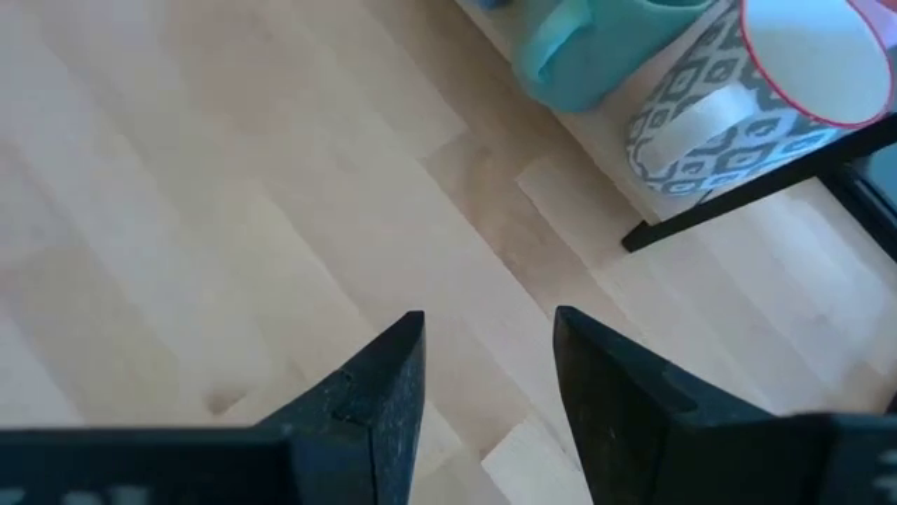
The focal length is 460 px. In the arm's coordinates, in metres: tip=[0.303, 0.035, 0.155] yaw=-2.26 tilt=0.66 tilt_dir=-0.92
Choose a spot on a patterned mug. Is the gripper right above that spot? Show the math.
Patterned mug: at (728, 104)
Spot straight below the gripper: (415, 363)
Error right in the picture: about 0.125 m
Error up in the picture: about 0.108 m
Picture right, in the arm's axes = (cos(yaw), sin(yaw)) = (cos(-2.26), sin(-2.26)) = (-0.636, -0.772)
Picture up, in the arm's axes = (-sin(yaw), cos(yaw)) = (0.772, -0.636)
Move = error right * picture right + error up * picture up = 0.125 * (-0.636, -0.772) + 0.108 * (0.772, -0.636) = (0.004, -0.165) m
Goal = tip + move = (0.303, 0.035) + (0.004, -0.165) = (0.307, -0.130) m
Distance to move = sqrt(0.004^2 + (-0.165)^2) = 0.165 m
Lined up (within 0.02 m)? 0.165 >= 0.02, so no
